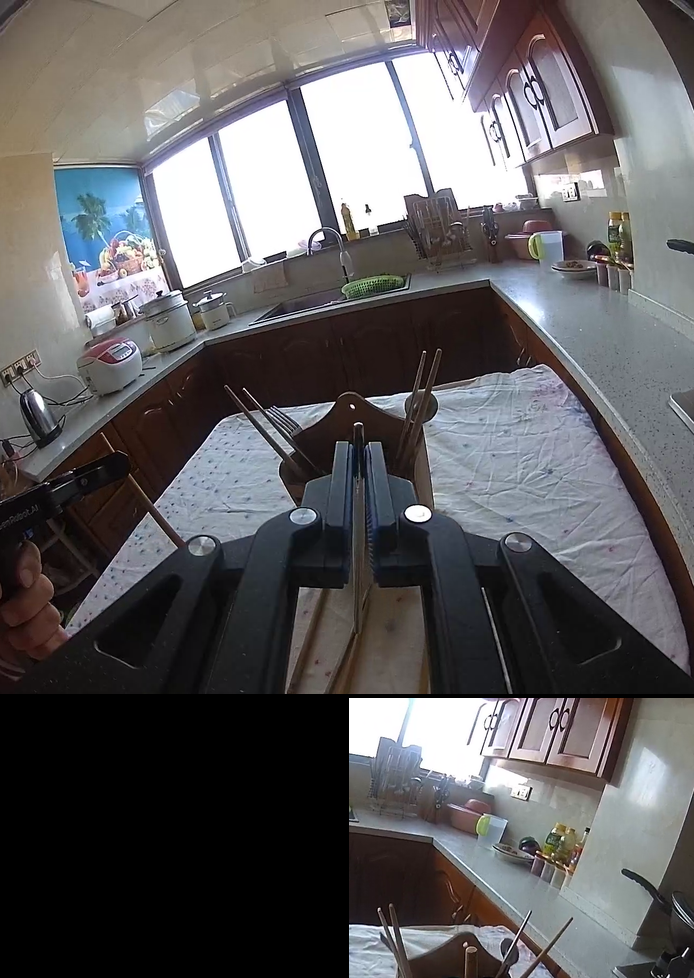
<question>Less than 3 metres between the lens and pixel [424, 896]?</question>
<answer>Yes.</answer>
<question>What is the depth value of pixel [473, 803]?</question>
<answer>1.849 metres.</answer>
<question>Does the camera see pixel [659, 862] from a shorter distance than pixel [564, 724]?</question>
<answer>Yes.</answer>
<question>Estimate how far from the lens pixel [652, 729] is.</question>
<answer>0.957 metres.</answer>
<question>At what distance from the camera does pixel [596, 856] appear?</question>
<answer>1.060 metres.</answer>
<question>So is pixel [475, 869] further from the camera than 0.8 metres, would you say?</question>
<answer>Yes.</answer>
